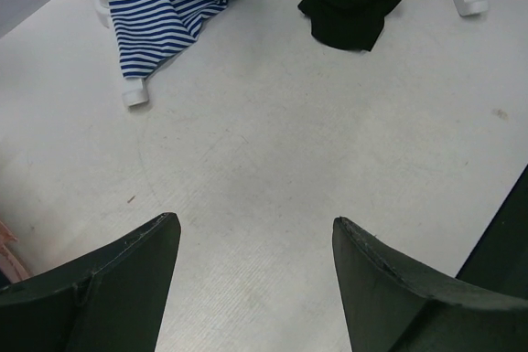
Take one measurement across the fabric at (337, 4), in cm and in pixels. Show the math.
Physical size ~ 13.4 cm
Opposite edges: (299, 4), (396, 4)
Size in the image = 396 - 299 = 97 px
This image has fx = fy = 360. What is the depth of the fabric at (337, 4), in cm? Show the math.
Depth = focal length * physical size / size in the image = 360 * 13.4 / 97 = 49.7 cm
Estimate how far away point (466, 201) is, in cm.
41.5
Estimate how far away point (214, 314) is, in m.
0.387
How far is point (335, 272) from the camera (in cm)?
39.5
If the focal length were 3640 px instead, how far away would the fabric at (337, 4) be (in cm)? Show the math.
Depth = focal length * physical size / size in the image = 3640 * 13.4 / 97 = 502.8 cm
